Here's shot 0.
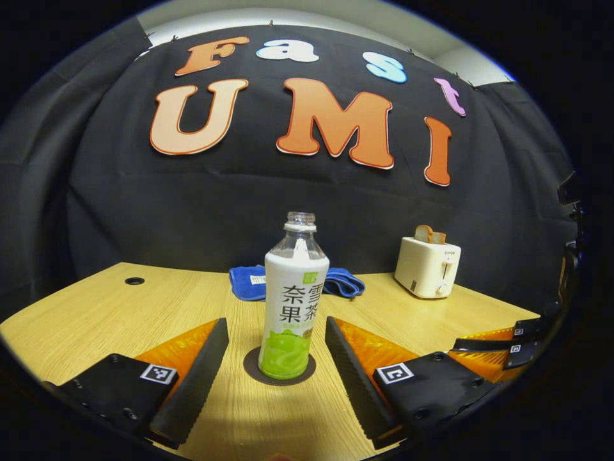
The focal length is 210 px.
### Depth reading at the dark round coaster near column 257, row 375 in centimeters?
about 19.4 centimeters

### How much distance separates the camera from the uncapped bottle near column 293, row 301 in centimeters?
about 17.3 centimeters

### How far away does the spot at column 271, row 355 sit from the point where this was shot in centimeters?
about 18.9 centimeters

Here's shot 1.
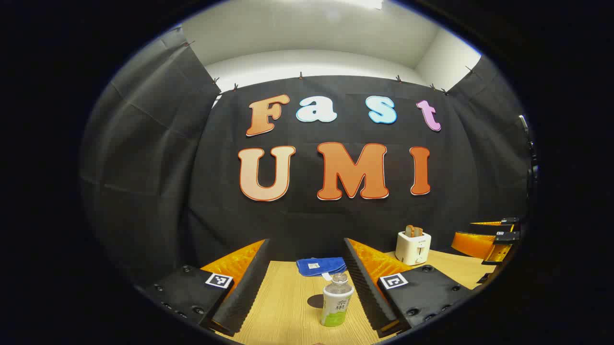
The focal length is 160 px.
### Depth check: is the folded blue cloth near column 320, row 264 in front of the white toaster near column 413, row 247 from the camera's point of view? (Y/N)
N

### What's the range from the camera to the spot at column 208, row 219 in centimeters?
about 67.1 centimeters

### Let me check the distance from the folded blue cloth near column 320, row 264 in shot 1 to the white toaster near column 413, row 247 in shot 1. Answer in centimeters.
about 43.2 centimeters

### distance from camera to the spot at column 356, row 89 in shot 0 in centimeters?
about 52.9 centimeters

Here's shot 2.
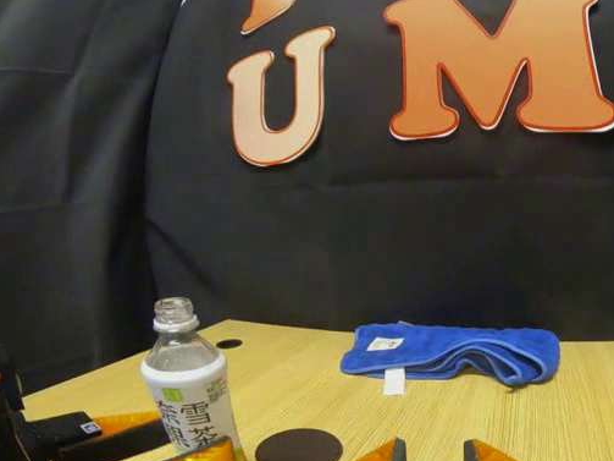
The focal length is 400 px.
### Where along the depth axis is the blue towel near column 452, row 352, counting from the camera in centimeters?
about 45.2 centimeters

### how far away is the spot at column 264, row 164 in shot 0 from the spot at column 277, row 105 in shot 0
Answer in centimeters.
about 22.0 centimeters

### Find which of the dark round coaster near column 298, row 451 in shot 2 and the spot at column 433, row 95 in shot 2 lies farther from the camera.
the spot at column 433, row 95 in shot 2

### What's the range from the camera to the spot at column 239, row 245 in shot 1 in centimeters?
about 66.2 centimeters

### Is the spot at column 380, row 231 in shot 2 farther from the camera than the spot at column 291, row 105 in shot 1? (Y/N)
N

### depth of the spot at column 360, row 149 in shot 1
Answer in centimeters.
about 70.7 centimeters

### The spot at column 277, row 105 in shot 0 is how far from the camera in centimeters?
about 48.8 centimeters

